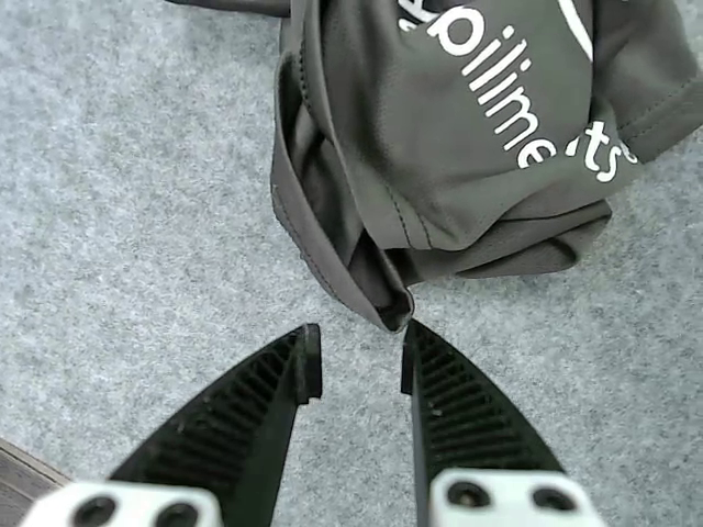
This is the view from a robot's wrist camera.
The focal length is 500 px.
The camera is separated from the crumpled dark-grey shirt at (461, 142) by 15.8 centimeters.
The camera is separated from point (236, 414) by 9.9 centimeters.
The camera is separated from point (354, 251) by 17.5 centimeters.
The camera is separated from point (336, 324) by 22.8 centimeters.
